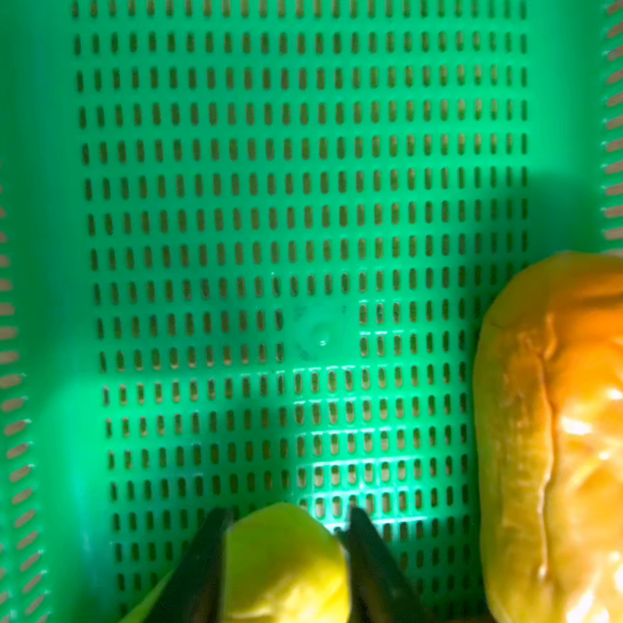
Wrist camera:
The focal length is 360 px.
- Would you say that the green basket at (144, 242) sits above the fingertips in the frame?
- yes
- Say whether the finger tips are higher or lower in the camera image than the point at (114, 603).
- higher
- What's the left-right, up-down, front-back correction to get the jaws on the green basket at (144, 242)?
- left 4.9 cm, up 5.3 cm and forward 6.7 cm
